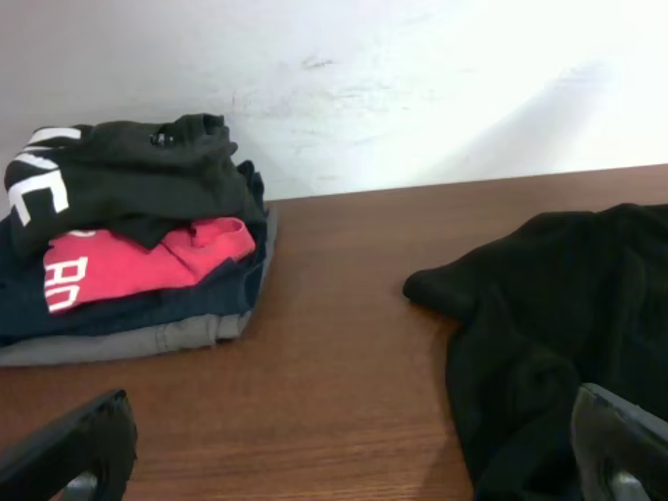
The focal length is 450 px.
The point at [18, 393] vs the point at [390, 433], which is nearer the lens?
point at [390, 433]
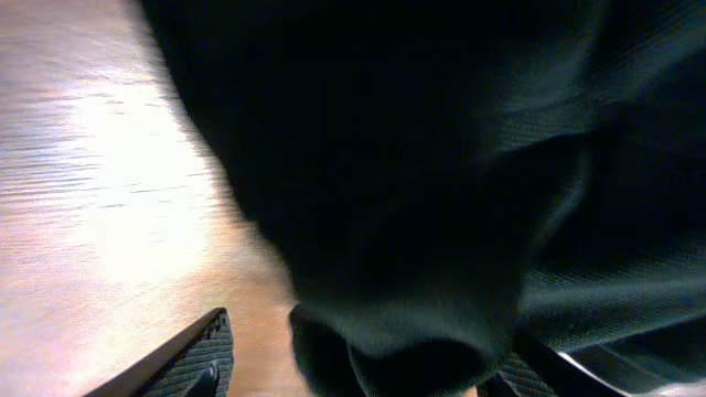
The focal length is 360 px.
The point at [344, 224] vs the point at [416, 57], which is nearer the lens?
point at [416, 57]
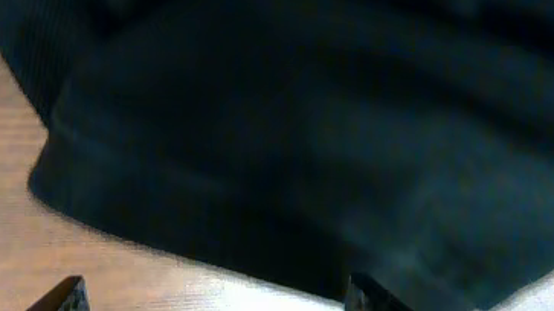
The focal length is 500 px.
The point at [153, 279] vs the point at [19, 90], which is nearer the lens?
point at [19, 90]
